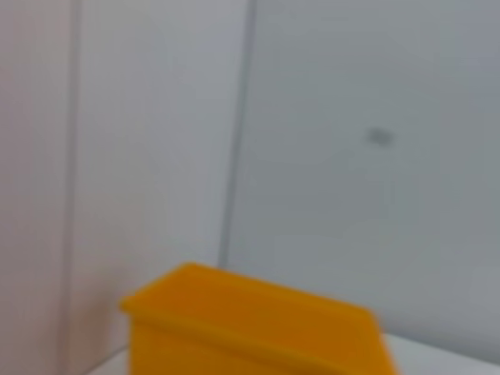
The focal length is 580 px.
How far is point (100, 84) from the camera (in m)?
0.519
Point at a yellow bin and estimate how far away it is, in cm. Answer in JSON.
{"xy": [253, 367], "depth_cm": 43.1}
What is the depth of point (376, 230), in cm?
80.6
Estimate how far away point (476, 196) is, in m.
0.750
